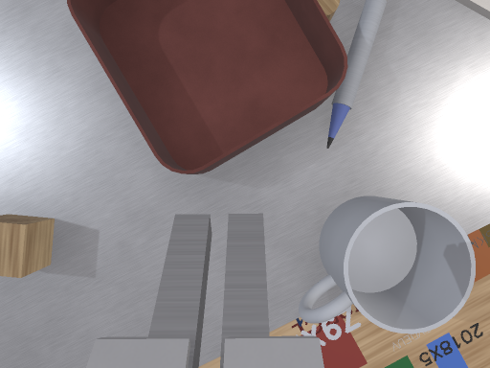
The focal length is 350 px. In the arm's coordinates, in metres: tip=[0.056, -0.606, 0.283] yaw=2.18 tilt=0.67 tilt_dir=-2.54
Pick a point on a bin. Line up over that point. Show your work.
Bin: at (212, 70)
Going straight down, the gripper lands at: (235, 193)
Error right in the picture ≈ -0.018 m
Error up in the picture ≈ 0.105 m
Picture right, in the arm's axes = (cos(yaw), sin(yaw)) = (cos(2.18), sin(2.18)) = (-0.572, 0.820)
Picture up, in the arm's axes = (-sin(yaw), cos(yaw)) = (-0.820, -0.572)
Move = error right × picture right + error up × picture up = -0.018 × (-0.572, 0.820) + 0.105 × (-0.820, -0.572) = (-0.076, -0.075) m
New position = tip + move = (0.056, -0.606) + (-0.076, -0.075) = (-0.020, -0.681) m
Length of the move = √((-0.076)² + (-0.075)²) = 0.107 m
Lined up already (within 0.02 m)? 0.107 ≥ 0.02, so no
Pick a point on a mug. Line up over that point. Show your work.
Mug: at (392, 264)
Going straight down, the gripper lands at: (235, 193)
Error right in the picture ≈ 0.135 m
Error up in the picture ≈ -0.061 m
Picture right, in the arm's axes = (cos(yaw), sin(yaw)) = (cos(2.18), sin(2.18)) = (-0.572, 0.820)
Picture up, in the arm's axes = (-sin(yaw), cos(yaw)) = (-0.820, -0.572)
Move = error right × picture right + error up × picture up = 0.135 × (-0.572, 0.820) + (-0.061) × (-0.820, -0.572) = (-0.027, 0.146) m
New position = tip + move = (0.056, -0.606) + (-0.027, 0.146) = (0.029, -0.460) m
Length of the move = √((-0.027)² + 0.146²) = 0.148 m
Lined up already (within 0.02 m)? 0.148 ≥ 0.02, so no
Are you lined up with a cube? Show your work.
Cube: at (25, 244)
Going straight down, the gripper lands at: (235, 193)
Error right in the picture ≈ -0.159 m
Error up in the picture ≈ -0.035 m
Picture right, in the arm's axes = (cos(yaw), sin(yaw)) = (cos(2.18), sin(2.18)) = (-0.572, 0.820)
Picture up, in the arm's axes = (-sin(yaw), cos(yaw)) = (-0.820, -0.572)
Move = error right × picture right + error up × picture up = -0.159 × (-0.572, 0.820) + (-0.035) × (-0.820, -0.572) = (0.120, -0.110) m
New position = tip + move = (0.056, -0.606) + (0.120, -0.110) = (0.176, -0.716) m
Length of the move = √(0.120² + (-0.110)²) = 0.163 m
Lined up (within 0.02 m)? 0.163 ≥ 0.02, so no
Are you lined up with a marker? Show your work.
Marker: at (356, 63)
Going straight down, the gripper lands at: (235, 193)
Error right in the picture ≈ 0.100 m
Error up in the picture ≈ 0.106 m
Picture right, in the arm's axes = (cos(yaw), sin(yaw)) = (cos(2.18), sin(2.18)) = (-0.572, 0.820)
Picture up, in the arm's axes = (-sin(yaw), cos(yaw)) = (-0.820, -0.572)
Move = error right × picture right + error up × picture up = 0.100 × (-0.572, 0.820) + 0.106 × (-0.820, -0.572) = (-0.144, 0.021) m
New position = tip + move = (0.056, -0.606) + (-0.144, 0.021) = (-0.088, -0.585) m
Length of the move = √((-0.144)² + 0.021²) = 0.146 m
Lined up (within 0.02 m)? 0.146 ≥ 0.02, so no
